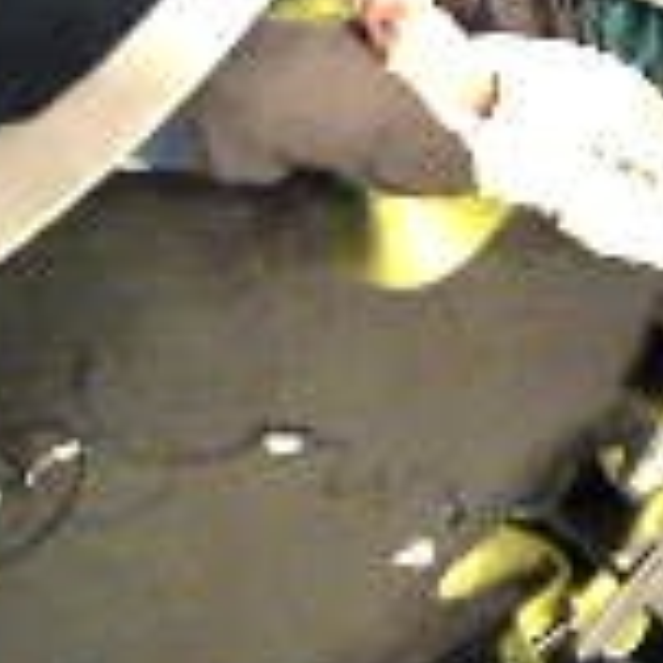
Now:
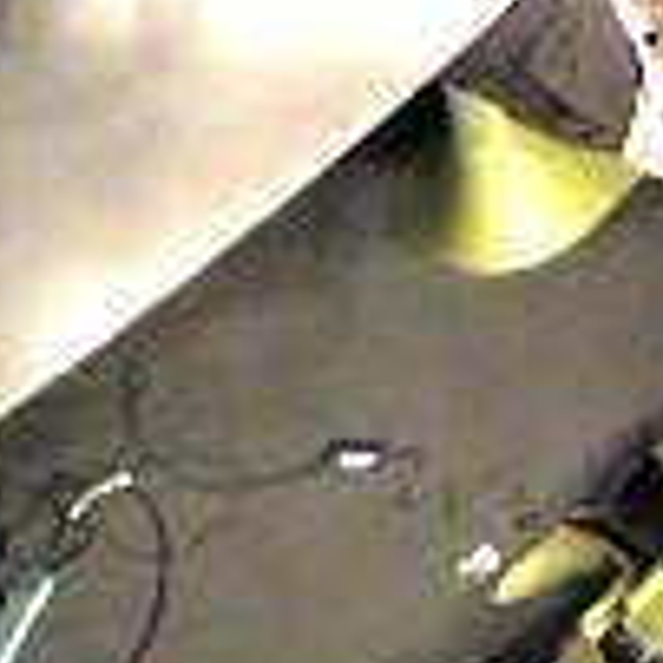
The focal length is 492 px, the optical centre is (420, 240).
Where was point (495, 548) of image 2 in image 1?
[432, 542]
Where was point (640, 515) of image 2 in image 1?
[580, 517]
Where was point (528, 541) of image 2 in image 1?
[467, 539]
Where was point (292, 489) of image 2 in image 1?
[229, 471]
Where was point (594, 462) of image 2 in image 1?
[533, 464]
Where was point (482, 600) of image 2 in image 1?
[423, 595]
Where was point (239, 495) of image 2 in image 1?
[180, 474]
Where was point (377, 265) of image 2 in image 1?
[299, 269]
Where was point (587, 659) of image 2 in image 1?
[522, 654]
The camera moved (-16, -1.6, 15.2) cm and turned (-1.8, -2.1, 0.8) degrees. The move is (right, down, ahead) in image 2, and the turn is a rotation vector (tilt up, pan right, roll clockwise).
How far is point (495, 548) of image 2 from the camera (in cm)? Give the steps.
Same point in image 1: (432, 542)
Lens distortion: too large to triangulate
Depth by eye ≈ 184.9 cm
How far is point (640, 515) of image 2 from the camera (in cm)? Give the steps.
Same point in image 1: (580, 517)
Lens distortion: too large to triangulate
Depth by eye ≈ 252.5 cm
